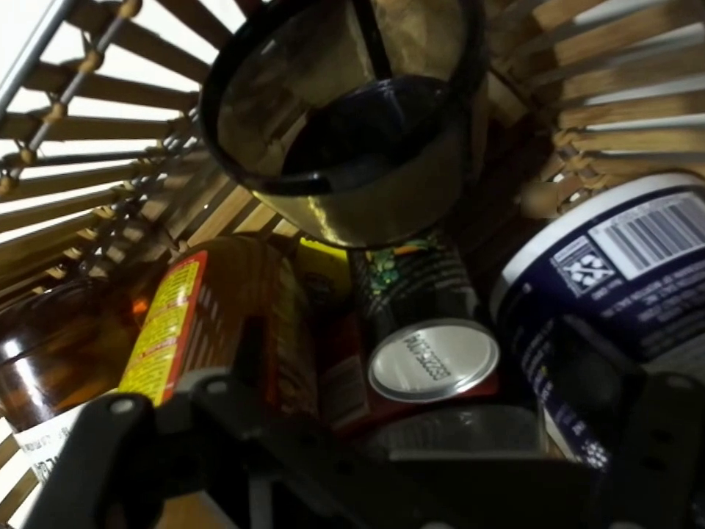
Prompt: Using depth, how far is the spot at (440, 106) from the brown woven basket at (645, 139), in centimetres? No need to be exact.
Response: 9 cm

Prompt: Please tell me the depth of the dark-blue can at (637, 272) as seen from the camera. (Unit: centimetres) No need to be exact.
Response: 16 cm

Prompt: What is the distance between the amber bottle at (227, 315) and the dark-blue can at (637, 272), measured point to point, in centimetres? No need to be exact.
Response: 13 cm

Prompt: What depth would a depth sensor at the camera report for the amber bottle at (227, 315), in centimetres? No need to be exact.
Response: 20 cm

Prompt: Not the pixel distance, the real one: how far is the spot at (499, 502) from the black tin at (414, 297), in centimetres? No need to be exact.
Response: 10 cm

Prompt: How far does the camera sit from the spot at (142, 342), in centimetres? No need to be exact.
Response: 20 cm

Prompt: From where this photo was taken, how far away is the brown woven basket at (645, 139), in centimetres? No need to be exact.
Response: 19 cm

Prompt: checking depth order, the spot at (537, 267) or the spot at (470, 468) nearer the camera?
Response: The spot at (470, 468)

